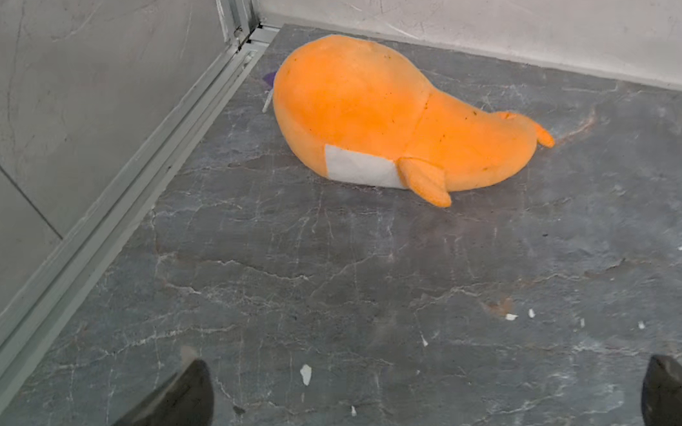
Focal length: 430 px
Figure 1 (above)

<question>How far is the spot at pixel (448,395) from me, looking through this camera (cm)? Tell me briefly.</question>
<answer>Roughly 26 centimetres from the viewpoint.</answer>
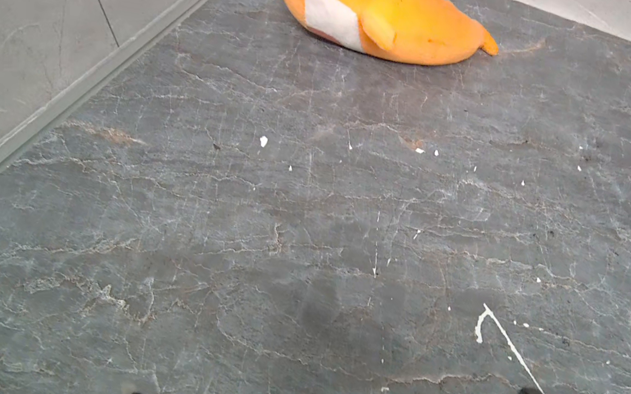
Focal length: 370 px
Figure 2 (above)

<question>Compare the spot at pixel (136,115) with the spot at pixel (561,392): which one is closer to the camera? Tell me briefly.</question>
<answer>The spot at pixel (561,392), by the look of it.</answer>
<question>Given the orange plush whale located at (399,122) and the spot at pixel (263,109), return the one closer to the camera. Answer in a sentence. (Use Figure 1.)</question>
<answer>The nearer one is the orange plush whale located at (399,122).</answer>
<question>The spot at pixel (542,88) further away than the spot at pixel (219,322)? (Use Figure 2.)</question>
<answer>Yes.</answer>
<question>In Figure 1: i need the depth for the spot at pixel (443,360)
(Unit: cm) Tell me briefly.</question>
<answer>Estimated at 27 centimetres.</answer>
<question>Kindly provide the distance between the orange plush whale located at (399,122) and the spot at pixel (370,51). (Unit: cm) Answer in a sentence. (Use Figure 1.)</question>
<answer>The distance is about 6 centimetres.</answer>
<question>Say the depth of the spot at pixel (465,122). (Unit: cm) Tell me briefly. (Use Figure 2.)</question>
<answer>33 centimetres, roughly.</answer>
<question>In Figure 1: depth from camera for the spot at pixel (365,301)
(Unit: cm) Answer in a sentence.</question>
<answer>I'd say 30 centimetres.</answer>
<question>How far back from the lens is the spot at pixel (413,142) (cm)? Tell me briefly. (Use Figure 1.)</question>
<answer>About 29 centimetres.</answer>
